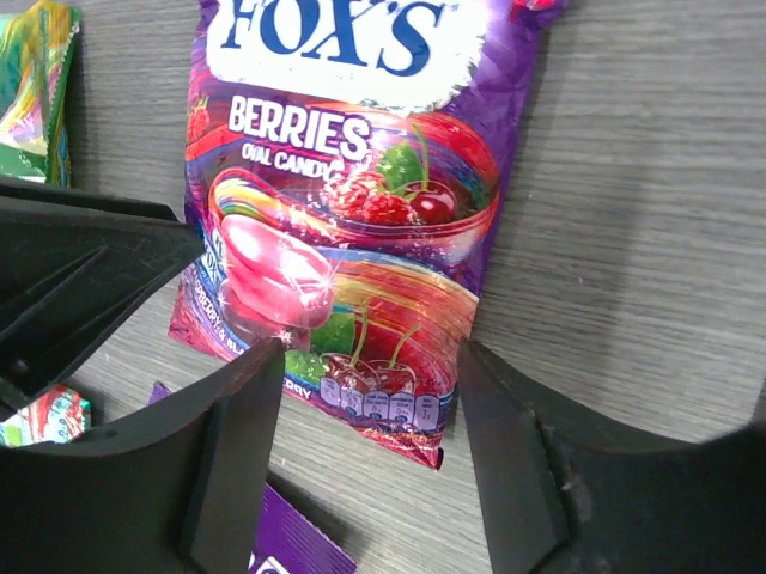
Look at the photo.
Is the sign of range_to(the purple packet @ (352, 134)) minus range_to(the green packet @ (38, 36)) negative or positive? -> negative
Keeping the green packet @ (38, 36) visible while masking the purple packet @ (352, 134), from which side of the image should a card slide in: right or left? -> right
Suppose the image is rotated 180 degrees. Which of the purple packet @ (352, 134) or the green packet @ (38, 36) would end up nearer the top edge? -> the purple packet
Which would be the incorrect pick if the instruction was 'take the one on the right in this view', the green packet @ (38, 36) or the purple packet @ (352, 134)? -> the green packet
